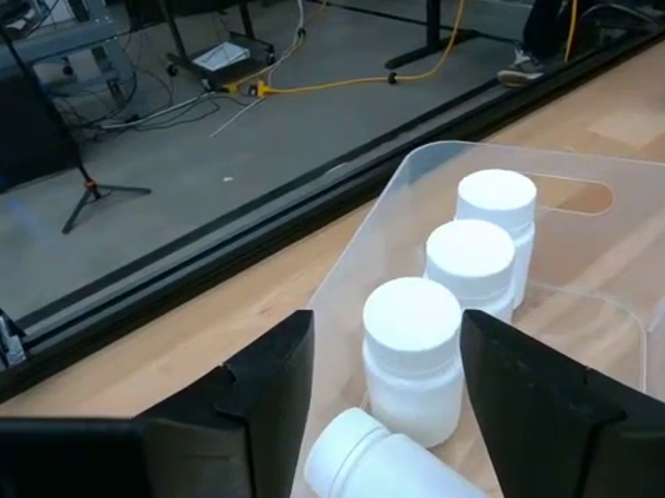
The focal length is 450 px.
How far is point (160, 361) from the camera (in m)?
0.256
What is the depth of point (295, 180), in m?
1.967
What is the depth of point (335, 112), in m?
2.411
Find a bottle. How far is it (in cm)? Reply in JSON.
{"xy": [367, 462], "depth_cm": 16.4}
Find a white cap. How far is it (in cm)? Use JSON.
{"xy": [496, 192], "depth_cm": 21.8}
